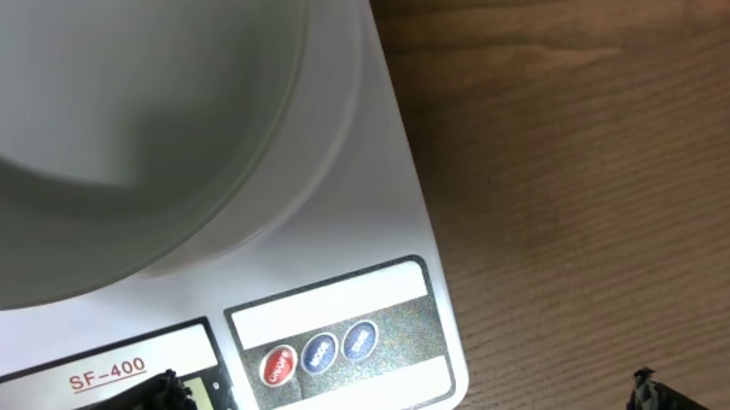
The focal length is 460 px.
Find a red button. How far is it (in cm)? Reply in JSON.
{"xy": [277, 365], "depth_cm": 15.5}
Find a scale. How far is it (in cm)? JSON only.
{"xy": [290, 309], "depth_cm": 15.3}
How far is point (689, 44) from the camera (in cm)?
19.4
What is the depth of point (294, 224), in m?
0.149
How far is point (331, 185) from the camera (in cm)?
15.0
